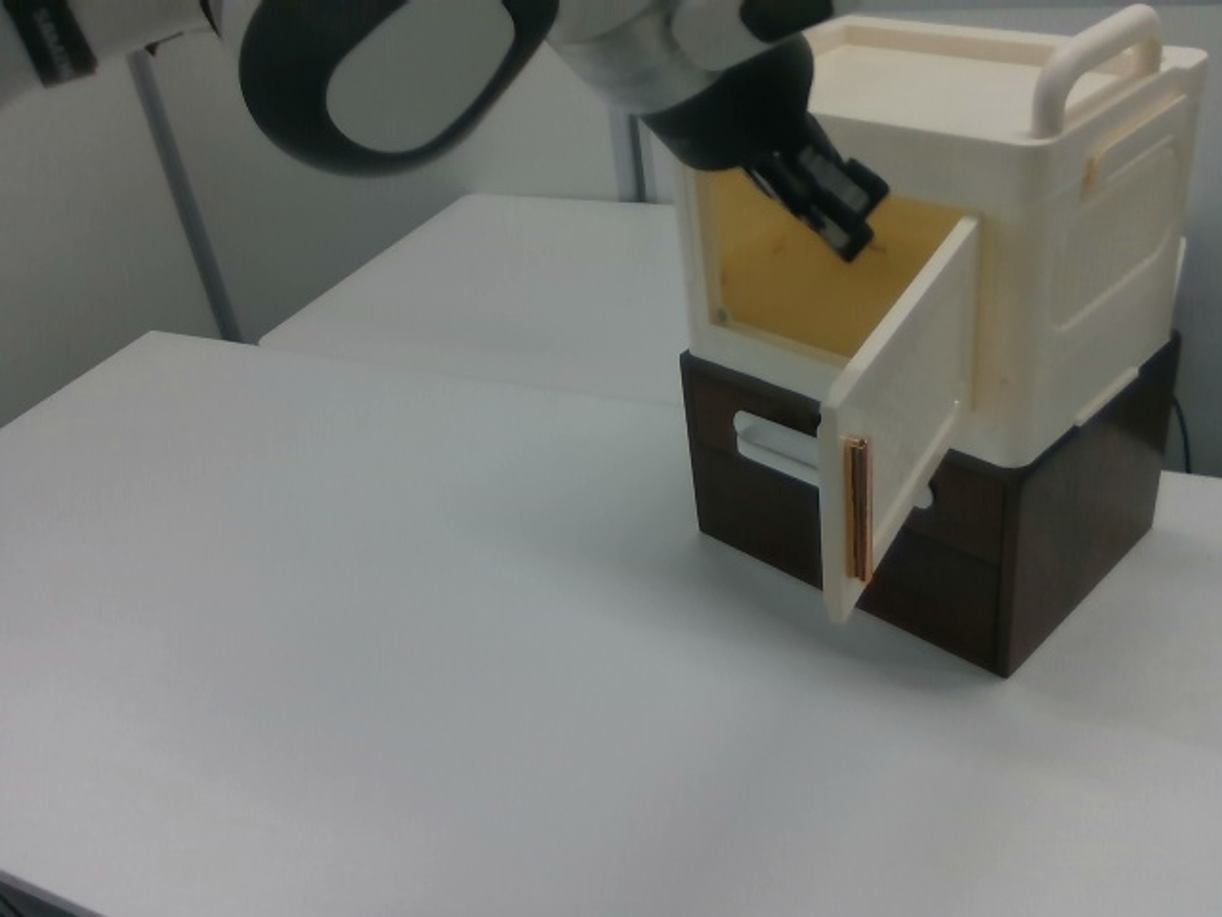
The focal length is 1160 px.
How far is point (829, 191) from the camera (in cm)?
51.7
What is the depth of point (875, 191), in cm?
50.8
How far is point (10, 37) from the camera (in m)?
0.443
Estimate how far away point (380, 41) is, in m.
0.375
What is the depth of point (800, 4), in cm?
41.8
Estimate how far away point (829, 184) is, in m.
0.511
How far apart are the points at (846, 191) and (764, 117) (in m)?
0.054
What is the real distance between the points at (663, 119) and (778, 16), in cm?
7.2
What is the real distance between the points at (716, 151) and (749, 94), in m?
0.031
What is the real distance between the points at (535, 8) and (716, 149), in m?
0.123
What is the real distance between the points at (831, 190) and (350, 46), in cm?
22.8
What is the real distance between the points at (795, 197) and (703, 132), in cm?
8.2
